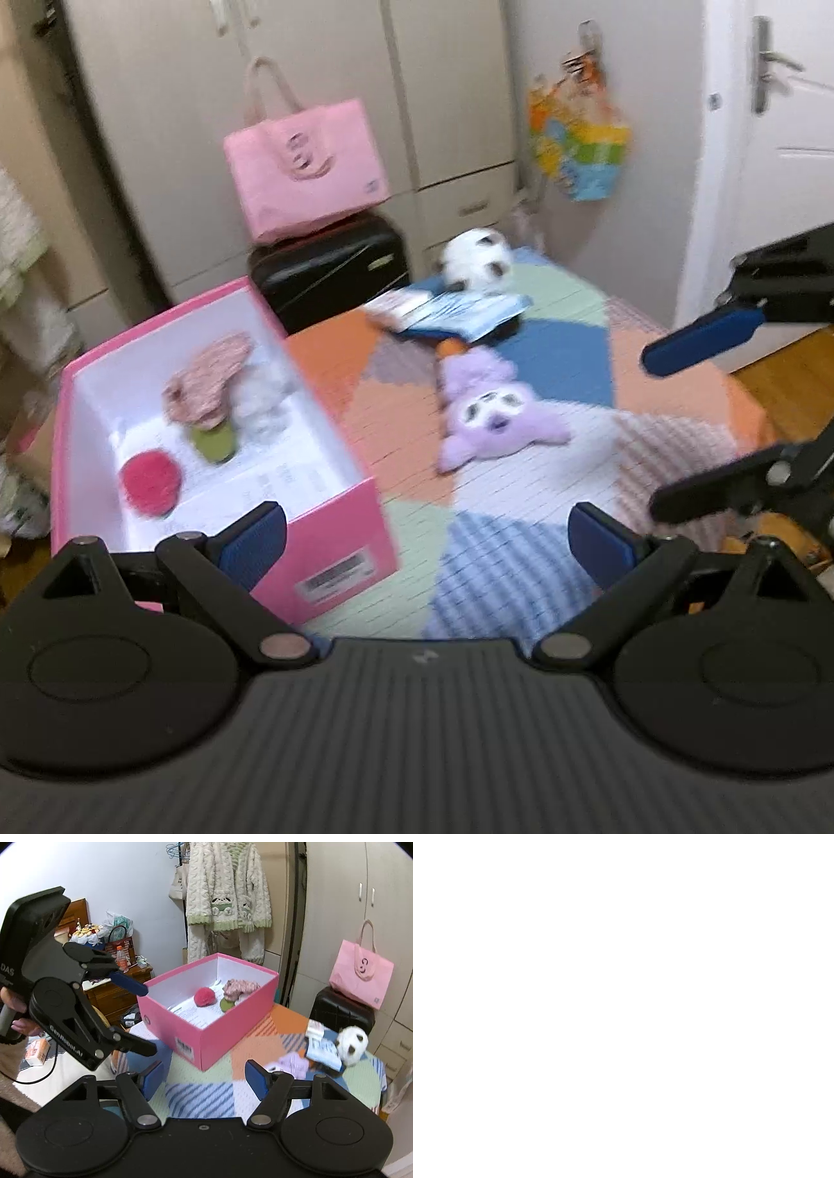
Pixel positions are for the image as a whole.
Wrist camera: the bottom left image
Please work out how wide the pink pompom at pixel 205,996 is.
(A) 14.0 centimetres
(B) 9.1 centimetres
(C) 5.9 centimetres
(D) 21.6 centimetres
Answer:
(C) 5.9 centimetres
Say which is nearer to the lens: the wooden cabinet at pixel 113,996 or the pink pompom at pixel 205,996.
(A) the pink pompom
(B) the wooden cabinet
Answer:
(A) the pink pompom
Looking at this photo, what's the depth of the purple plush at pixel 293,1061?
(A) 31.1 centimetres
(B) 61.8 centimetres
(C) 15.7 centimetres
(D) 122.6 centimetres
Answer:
(A) 31.1 centimetres
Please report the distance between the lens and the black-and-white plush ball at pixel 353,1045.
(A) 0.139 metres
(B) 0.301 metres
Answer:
(B) 0.301 metres
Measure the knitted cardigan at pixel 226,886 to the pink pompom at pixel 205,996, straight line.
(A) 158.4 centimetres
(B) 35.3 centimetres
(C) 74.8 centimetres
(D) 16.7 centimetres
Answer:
(C) 74.8 centimetres
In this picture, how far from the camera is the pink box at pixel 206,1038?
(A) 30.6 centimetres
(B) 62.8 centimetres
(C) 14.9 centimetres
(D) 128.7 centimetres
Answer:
(A) 30.6 centimetres
